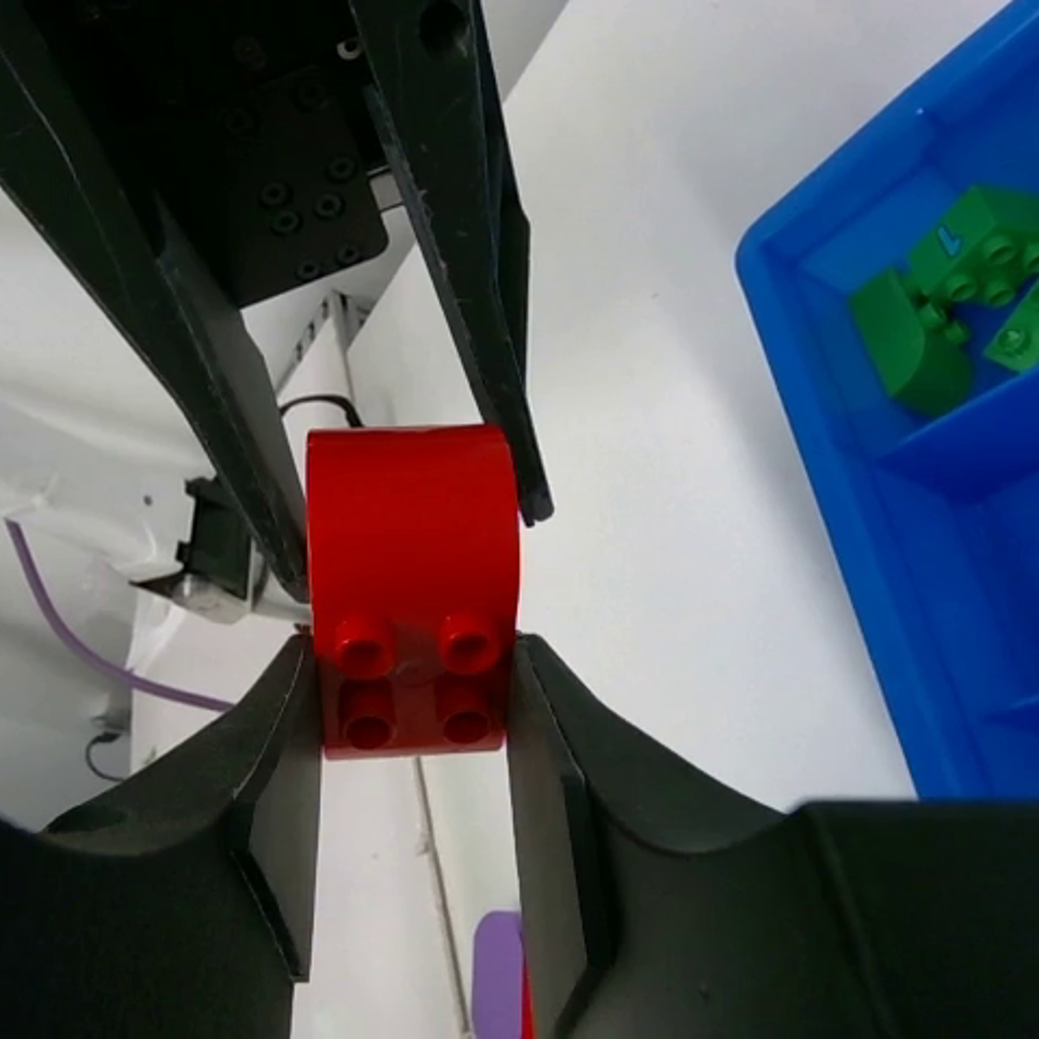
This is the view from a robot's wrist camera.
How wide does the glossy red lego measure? 1.2 inches
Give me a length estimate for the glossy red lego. 2.0 inches
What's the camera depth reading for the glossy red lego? 5.0 inches
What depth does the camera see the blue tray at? 11.1 inches
